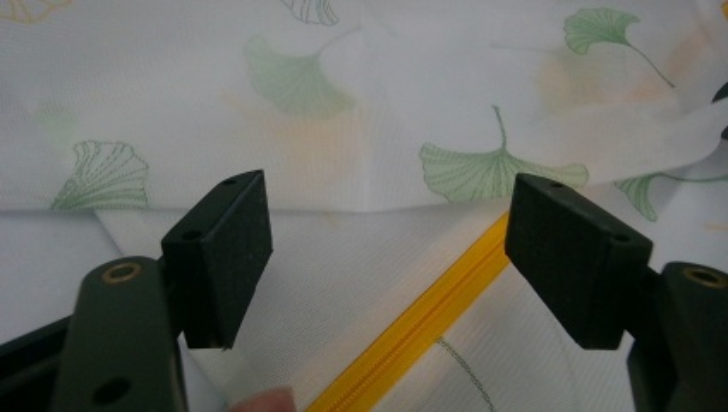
the yellow zipper at column 430, row 309 z distance from camera: 12.3 cm.
the bag at column 361, row 103 camera depth: 15.9 cm.
the point at column 375, row 241 camera range: 13.2 cm.
d(the yellow zipper at column 430, row 309, the bag at column 361, row 103): 8.9 cm.
the point at column 227, row 284 or the point at column 672, row 239 in front: The point at column 227, row 284.
range to the point at column 617, row 201: 15.0 cm.
depth diff the point at column 648, row 157 - the point at column 220, row 244: 9.3 cm.
3D dist the point at column 617, row 201 to the point at column 177, row 208: 16.9 cm.
